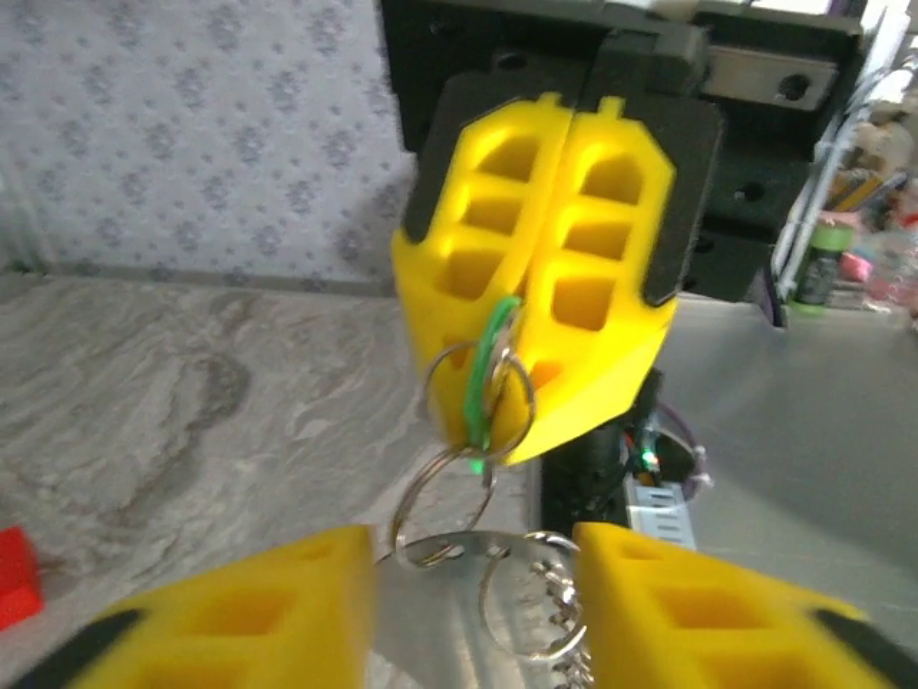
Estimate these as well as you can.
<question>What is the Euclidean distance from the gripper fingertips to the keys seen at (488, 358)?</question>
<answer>approximately 3.4 cm</answer>
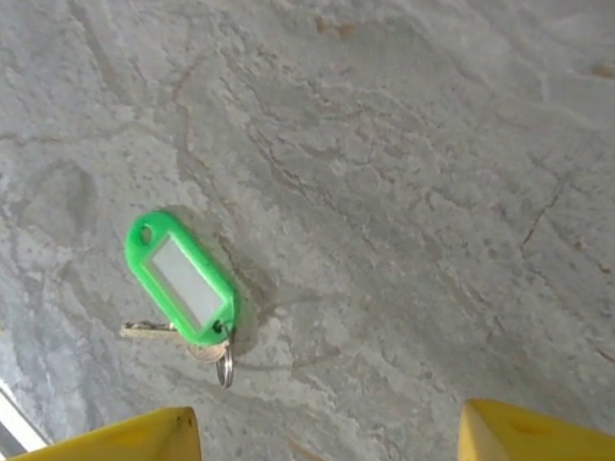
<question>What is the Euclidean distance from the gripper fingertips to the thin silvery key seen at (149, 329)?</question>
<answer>approximately 10.4 cm</answer>
